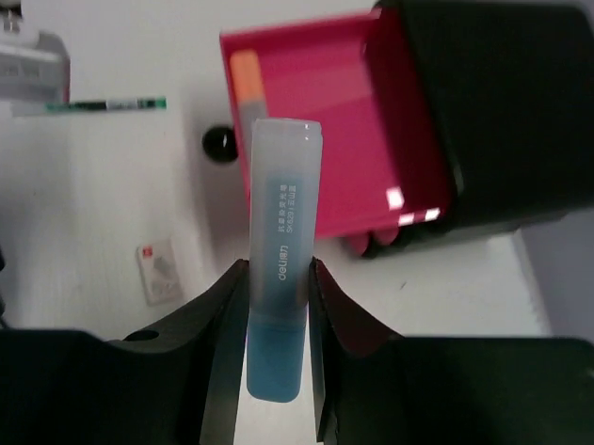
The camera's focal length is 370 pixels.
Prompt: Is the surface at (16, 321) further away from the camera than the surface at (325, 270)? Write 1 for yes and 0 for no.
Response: 1

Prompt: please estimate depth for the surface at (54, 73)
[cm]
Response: Roughly 17.2 cm.

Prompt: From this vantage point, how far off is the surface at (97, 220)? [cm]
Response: Roughly 35.1 cm.

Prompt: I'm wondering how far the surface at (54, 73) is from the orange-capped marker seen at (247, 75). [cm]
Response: Roughly 15.2 cm.

